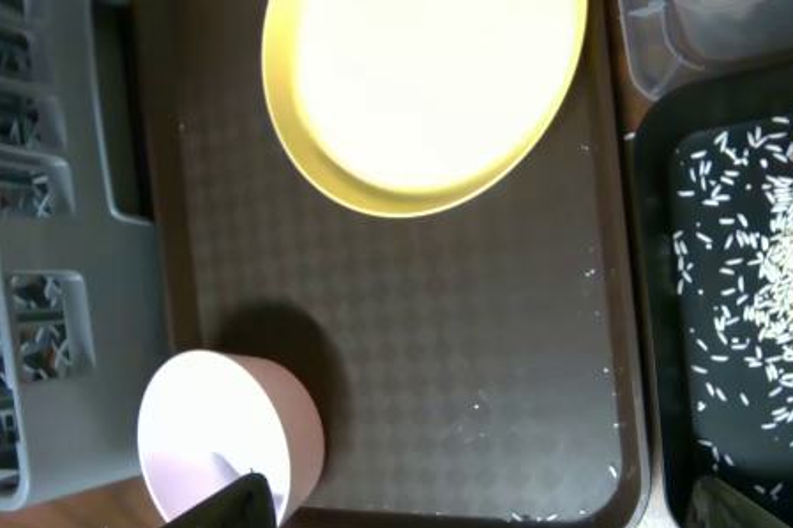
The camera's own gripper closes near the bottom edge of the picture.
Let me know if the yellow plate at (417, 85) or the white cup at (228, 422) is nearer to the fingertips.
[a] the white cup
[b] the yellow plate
[b]
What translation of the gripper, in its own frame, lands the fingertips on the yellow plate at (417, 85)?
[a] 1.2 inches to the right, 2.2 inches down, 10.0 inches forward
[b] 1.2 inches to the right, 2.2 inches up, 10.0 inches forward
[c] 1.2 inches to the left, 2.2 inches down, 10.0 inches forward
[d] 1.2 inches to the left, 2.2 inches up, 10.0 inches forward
[d]
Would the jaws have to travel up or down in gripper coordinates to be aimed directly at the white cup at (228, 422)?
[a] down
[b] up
[a]
